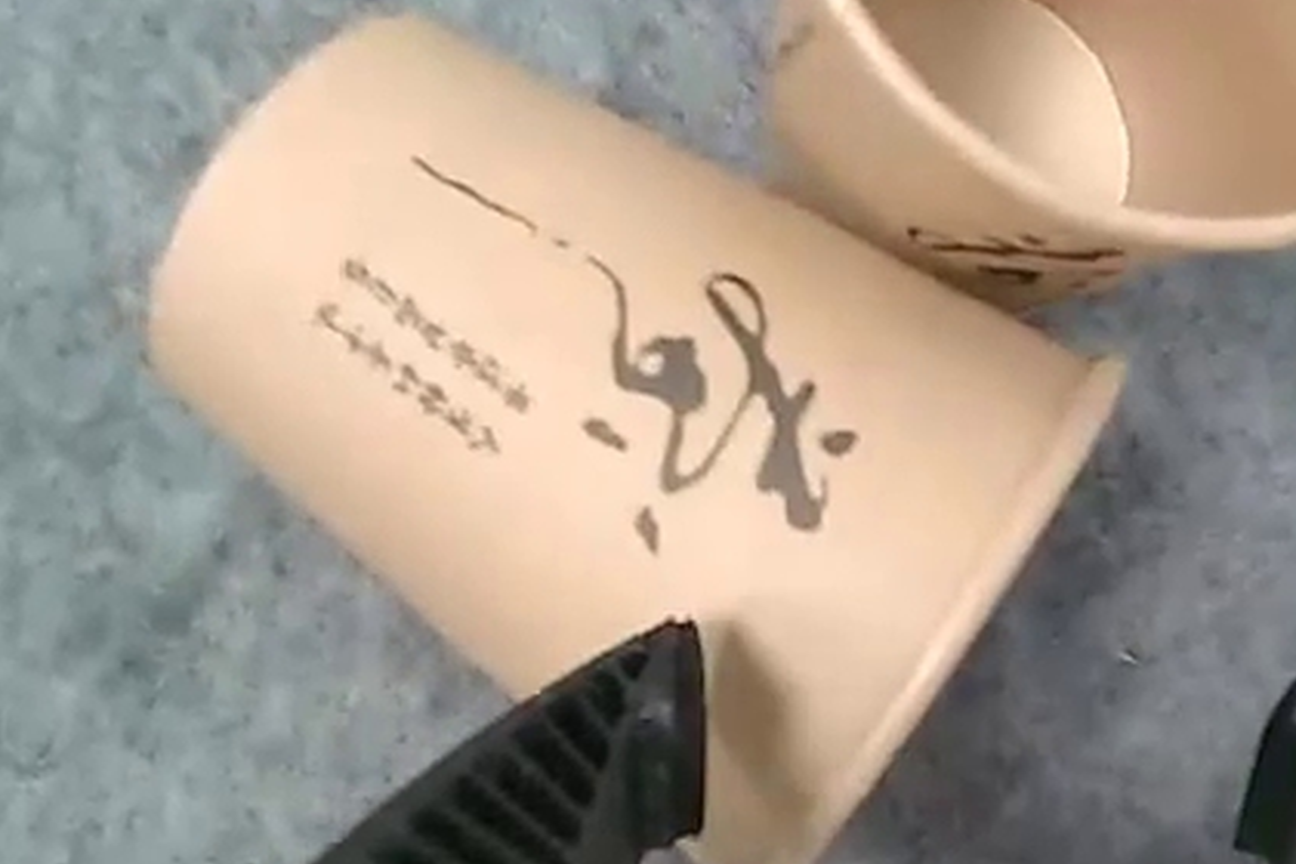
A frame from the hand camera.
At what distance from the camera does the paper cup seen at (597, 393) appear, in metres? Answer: 0.145 metres
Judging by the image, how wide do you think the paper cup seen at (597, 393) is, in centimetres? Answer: 6.2 centimetres
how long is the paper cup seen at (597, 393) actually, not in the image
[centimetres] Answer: 9.9 centimetres
